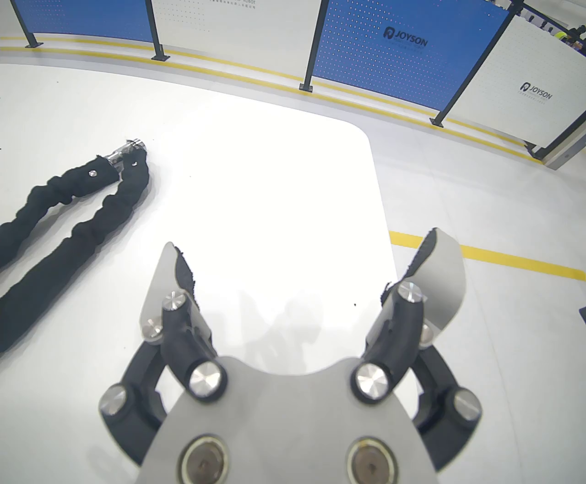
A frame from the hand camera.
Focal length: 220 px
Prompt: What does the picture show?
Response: A robot gripper is open over a white table, with a black fabric-covered chain lock lying to the left.

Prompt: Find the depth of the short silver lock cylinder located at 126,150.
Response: 26.1 cm.

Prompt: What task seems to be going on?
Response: Possibly picking up the chain lock

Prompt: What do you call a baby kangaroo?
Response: A joey

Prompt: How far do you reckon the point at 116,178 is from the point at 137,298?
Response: 15.5 cm.

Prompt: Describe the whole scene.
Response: A two-fingered gripper points out over a white tabletop, where a black fabric-sleeved chain or cable with a silver metal end lies on the left. Beyond the table is a pale floor with yellow lines. Blue and white partition panels, some reading JOYSON, stand in the background.

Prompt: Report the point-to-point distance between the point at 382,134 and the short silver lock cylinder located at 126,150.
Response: 206.1 cm.

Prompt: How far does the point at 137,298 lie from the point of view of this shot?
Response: 19.1 cm.

